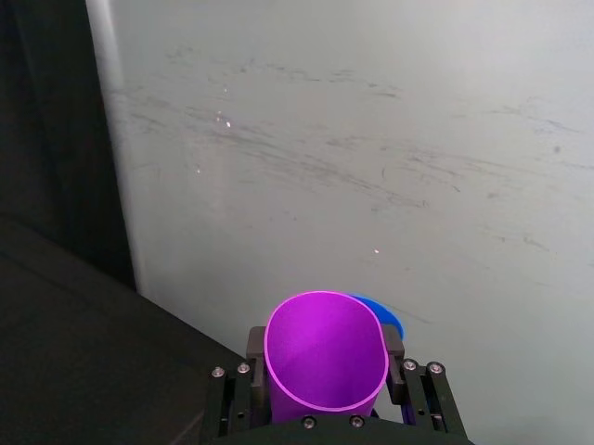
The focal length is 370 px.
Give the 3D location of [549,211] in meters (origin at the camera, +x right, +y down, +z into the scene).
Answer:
(0.301, -0.013, 0.430)

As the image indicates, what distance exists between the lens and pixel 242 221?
0.736m

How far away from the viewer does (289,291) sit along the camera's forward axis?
2.399 ft

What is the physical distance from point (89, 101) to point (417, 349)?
789mm

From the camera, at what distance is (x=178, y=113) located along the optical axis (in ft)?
2.414

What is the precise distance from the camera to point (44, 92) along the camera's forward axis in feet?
2.140

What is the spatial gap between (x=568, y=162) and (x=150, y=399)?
51.4cm

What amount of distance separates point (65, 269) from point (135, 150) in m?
0.409

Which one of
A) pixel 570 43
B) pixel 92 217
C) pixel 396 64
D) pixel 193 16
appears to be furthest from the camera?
pixel 92 217

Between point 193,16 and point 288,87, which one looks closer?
point 288,87

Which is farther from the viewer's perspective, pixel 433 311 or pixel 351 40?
pixel 433 311

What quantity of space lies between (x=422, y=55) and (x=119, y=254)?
33.48 inches

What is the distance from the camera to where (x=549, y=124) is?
40.3cm

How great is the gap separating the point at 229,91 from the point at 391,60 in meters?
0.296

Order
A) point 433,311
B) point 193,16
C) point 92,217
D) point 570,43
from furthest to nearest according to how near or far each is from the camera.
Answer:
1. point 92,217
2. point 193,16
3. point 433,311
4. point 570,43

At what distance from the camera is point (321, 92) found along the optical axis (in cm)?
54.4

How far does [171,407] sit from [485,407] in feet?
1.594

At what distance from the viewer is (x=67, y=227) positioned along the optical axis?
77.2 centimetres

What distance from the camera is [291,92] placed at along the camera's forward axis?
0.573m

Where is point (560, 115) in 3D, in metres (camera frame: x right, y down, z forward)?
(0.287, -0.118, 0.395)

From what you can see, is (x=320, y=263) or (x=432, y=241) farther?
(x=320, y=263)

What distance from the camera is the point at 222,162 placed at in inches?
28.04

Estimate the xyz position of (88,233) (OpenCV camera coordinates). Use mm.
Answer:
(-476, 23, 831)
